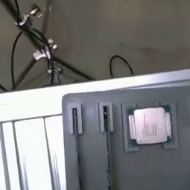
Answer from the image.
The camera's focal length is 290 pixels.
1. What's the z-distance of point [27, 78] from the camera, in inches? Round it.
46 inches
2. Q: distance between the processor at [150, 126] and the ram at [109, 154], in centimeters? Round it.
6 centimeters
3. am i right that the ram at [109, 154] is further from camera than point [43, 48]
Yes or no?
no
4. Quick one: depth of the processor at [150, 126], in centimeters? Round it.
35 centimeters
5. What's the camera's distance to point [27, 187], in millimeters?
363 millimeters
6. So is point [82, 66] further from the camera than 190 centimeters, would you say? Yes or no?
no
